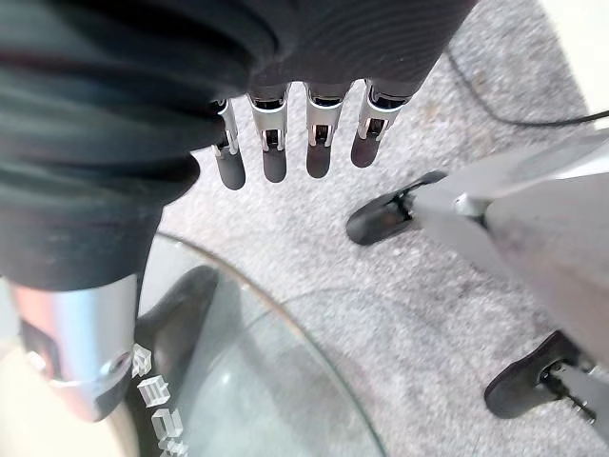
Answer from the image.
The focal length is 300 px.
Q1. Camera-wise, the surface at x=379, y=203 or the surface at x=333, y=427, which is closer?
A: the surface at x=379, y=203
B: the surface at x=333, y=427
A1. B

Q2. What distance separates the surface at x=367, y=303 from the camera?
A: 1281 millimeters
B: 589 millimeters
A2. B

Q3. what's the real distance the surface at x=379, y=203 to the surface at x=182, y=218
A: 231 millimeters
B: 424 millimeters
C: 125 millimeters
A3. B

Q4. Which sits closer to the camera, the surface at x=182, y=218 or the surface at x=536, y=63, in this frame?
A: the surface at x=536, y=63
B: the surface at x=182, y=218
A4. A

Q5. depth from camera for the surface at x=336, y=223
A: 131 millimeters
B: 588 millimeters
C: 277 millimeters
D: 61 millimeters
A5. B

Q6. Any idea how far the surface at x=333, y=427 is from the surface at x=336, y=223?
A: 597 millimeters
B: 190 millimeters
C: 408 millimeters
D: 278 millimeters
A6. C

